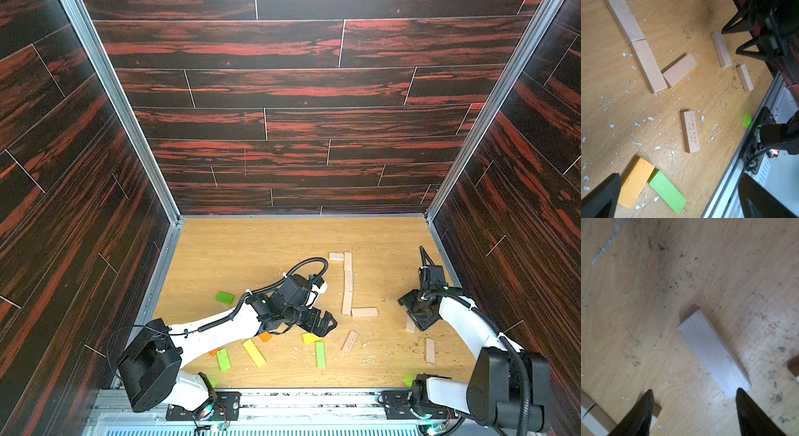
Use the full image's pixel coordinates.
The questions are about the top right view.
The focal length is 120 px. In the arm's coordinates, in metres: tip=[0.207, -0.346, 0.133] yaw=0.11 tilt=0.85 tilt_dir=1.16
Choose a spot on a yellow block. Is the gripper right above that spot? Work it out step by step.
Yellow block: pixel (636, 182)
Spot straight below the gripper: (642, 161)
Gap right in the picture ≈ -0.006 m
Gap up in the picture ≈ -0.027 m
Picture right, in the arm's axes = (cos(yaw), sin(yaw)) = (cos(0.11), sin(0.11)) = (0.994, 0.110)
Picture up, in the arm's axes = (-sin(yaw), cos(yaw)) = (-0.110, 0.994)
Move = gap right · picture right + gap up · picture up = -0.006 · (0.994, 0.110) + (-0.027) · (-0.110, 0.994) = (-0.003, -0.027) m
Goal = tip + move = (0.207, -0.346) + (-0.003, -0.027) = (0.204, -0.373) m
Length of the move = √((-0.003)² + (-0.027)²) = 0.027 m
Lined up (within 0.02 m)? 0.027 ≥ 0.02, so no
